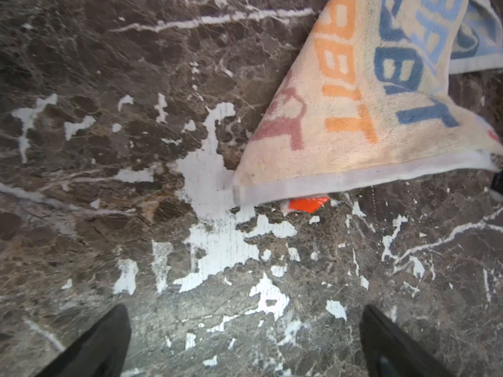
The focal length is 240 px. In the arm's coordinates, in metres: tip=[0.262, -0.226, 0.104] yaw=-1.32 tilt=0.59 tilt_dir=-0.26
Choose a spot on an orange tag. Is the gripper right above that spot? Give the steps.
Orange tag: pixel (307, 205)
Where the gripper would land: (200, 258)
Gap right in the picture ≈ 0.086 m
Gap up in the picture ≈ 0.038 m
Picture right, in the arm's axes = (cos(yaw), sin(yaw)) = (cos(-1.32), sin(-1.32)) = (0.248, -0.969)
Picture up, in the arm's axes = (-sin(yaw), cos(yaw)) = (0.969, 0.248)
Move = gap right · picture right + gap up · picture up = 0.086 · (0.248, -0.969) + 0.038 · (0.969, 0.248) = (0.058, -0.074) m
New position = tip + move = (0.262, -0.226) + (0.058, -0.074) = (0.320, -0.300) m
Length of the move = √(0.058² + (-0.074)²) = 0.094 m
Lined up (within 0.02 m)? 0.094 ≥ 0.02, so no
